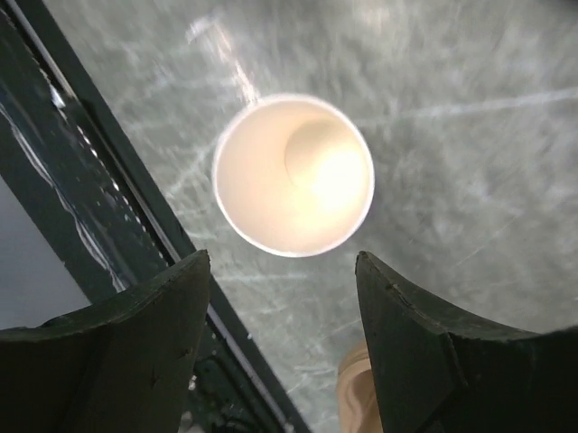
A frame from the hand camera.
Prompt: The small white tapered paper cup at (293, 176) — depth?
Response: About 299 millimetres from the camera.

Prompt: Depth-wise, how much farther is the spot at (37, 150) than the spot at (114, 35)?
Response: Estimated 47 millimetres.

Prompt: I'd like the distance from the camera to the spot at (187, 226).
Response: Approximately 341 millimetres.

